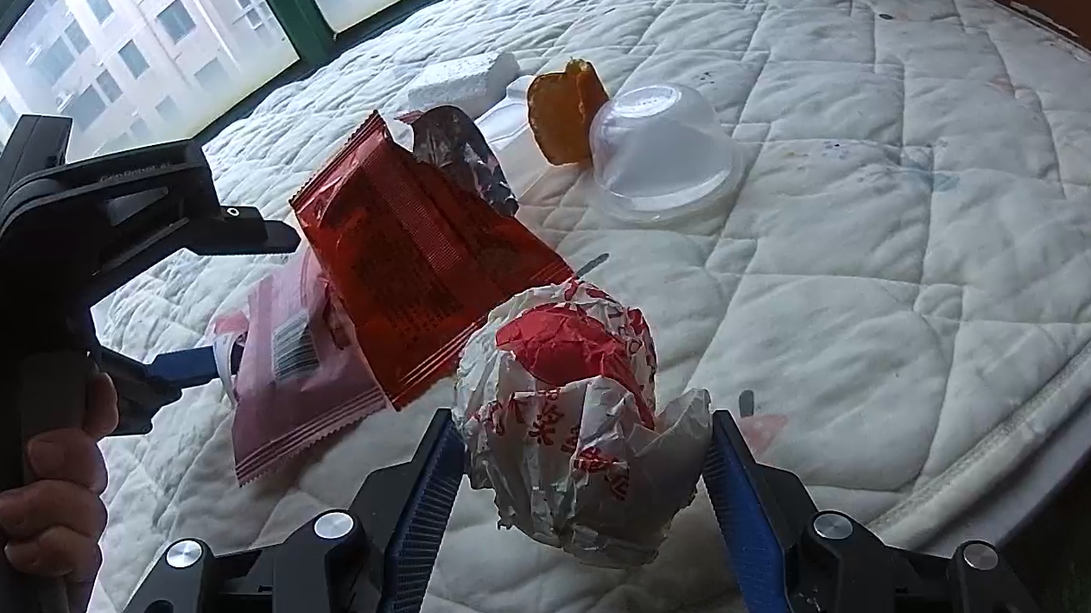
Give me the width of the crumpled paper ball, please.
Best guess: 2.2 in.
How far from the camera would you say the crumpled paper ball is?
Close to 3.9 in.
